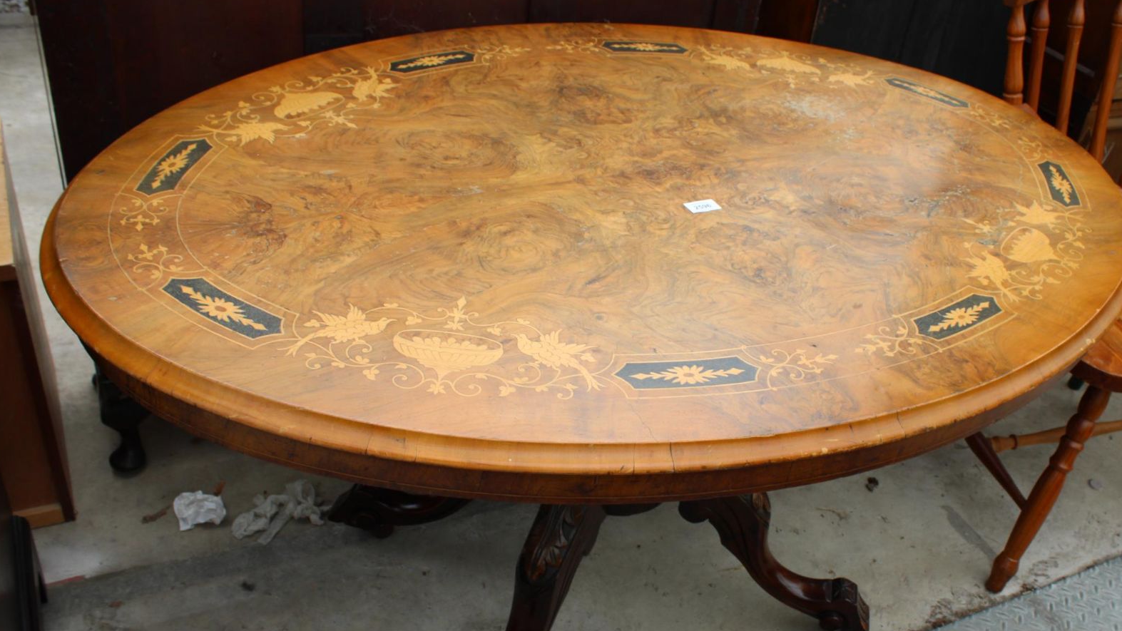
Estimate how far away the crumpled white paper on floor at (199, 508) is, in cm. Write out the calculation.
Edges: (173, 510), (226, 510)
Real size ≈ 11.4 cm
Size in the image = 226 - 173 = 53 px
Focal length ≈ 970 px
Depth = focal length × real size / size in the image = 970 × 11.4 / 53 = 208.6 cm
